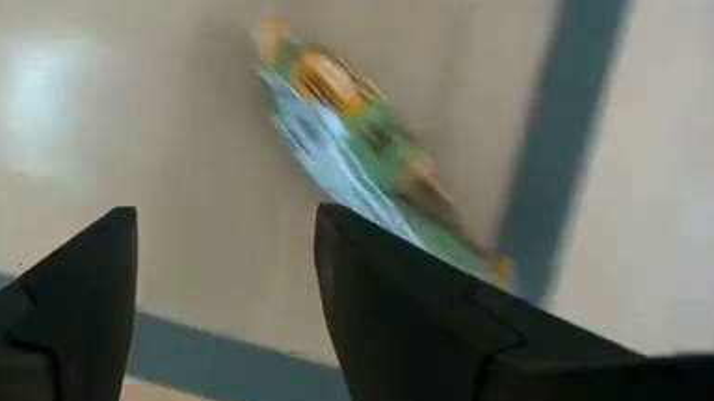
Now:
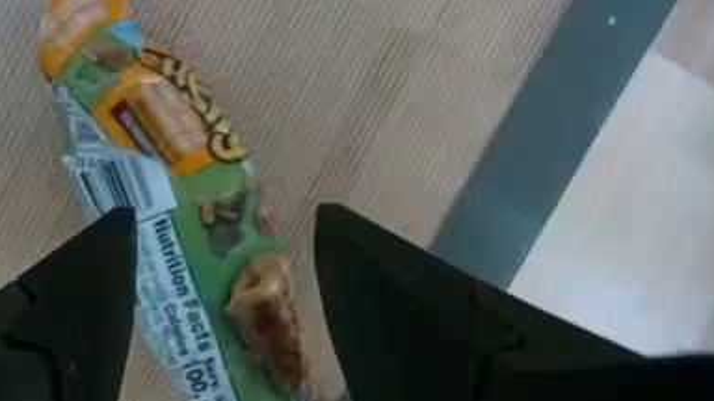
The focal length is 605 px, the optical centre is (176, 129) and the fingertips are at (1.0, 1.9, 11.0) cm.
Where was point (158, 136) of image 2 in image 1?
[329, 92]
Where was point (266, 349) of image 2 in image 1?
[430, 203]
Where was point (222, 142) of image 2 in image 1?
[366, 89]
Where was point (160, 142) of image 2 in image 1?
[331, 95]
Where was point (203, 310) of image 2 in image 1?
[380, 191]
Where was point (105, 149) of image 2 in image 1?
[297, 107]
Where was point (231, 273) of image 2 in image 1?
[393, 167]
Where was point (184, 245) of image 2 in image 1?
[358, 156]
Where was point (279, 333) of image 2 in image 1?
[435, 194]
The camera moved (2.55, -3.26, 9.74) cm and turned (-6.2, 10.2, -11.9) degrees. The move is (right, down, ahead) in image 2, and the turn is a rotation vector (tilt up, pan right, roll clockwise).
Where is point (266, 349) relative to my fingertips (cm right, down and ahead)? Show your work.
In image 1: (430, 203)
Lens distortion: small
Without the rotation = (430, 203) rotated by (6.2, -10.2, 11.9) degrees = (297, 172)
Shift in y = 172 − 349 = -177 px
Pixels from centre = 172 − 129 = 43 px
Depth = (focal length × move down − pixels from centre × move ahead) / shift = (605 × (-3.26) − 43 × 9.74) / (-177) = (-1972.3 − 418.82) / (-177) = -2391.12 / (-177) = 13.5 cm
Right of the camera = (x − centre x) × depth / focal length = (266 − 176) × 13.5 / 605 = 2.0 cm
Down from the camera = (y − centre y) × depth / focal length = (349 − 129) × 13.5 / 605 = 4.9 cm
Offset = (right, down, depth) − fingertips = (2.0, 4.9, 13.5) − (1.0, 1.9, 11.0) = (1.0, 3.0, 2.5) cm
Between the fingers? no
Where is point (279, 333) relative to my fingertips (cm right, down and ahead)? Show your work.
In image 1: (435, 194)
Lens distortion: small
Without the rotation = (435, 194) rotated by (6.2, -10.2, 11.9) degrees = (303, 165)
Shift in y = 165 − 333 = -168 px
Pixels from centre = 165 − 129 = 36 px
Depth = (focal length × move down − pixels from centre × move ahead) / shift = (605 × (-3.26) − 36 × 9.74) / (-168) = (-1972.3 − 350.64) / (-168) = -2322.94 / (-168) = 13.8 cm
Right of the camera = (x − centre x) × depth / focal length = (279 − 176) × 13.8 / 605 = 2.3 cm
Down from the camera = (y − centre y) × depth / focal length = (333 − 129) × 13.8 / 605 = 4.7 cm
Offset = (right, down, depth) − fingertips = (2.3, 4.7, 13.8) − (1.0, 1.9, 11.0) = (1.3, 2.8, 2.8) cm
Between the fingers? no
